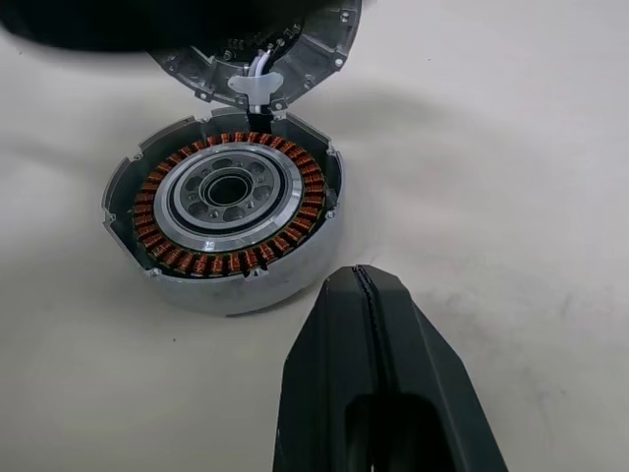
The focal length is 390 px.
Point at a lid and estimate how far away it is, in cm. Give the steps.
Pixel: (309, 49)
Edge pixels: (257, 33), (278, 110)
Size in pixels = sqrt((278 - 257)^2 + (110 - 33)^2) = 80 px
Actual size ≈ 3.2 cm
Distance from the camera = focal length * actual size / size in pixels = 390 * 3.2 / 80 = 15.6 cm
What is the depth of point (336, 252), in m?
0.161
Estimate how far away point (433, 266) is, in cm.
15.4
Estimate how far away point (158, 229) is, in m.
0.149
